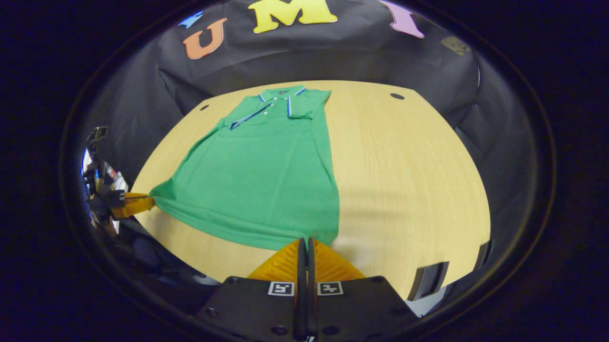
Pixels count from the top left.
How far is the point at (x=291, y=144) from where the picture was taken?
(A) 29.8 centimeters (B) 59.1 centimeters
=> A
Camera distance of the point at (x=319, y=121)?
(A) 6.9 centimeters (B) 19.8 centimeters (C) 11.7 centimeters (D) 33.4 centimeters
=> D
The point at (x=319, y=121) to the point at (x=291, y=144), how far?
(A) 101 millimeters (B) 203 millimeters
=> A
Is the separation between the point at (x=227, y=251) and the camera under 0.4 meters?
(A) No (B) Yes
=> B
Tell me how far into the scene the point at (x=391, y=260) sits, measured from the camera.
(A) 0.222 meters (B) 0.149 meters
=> B
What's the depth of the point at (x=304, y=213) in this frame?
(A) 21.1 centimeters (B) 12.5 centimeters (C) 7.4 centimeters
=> A
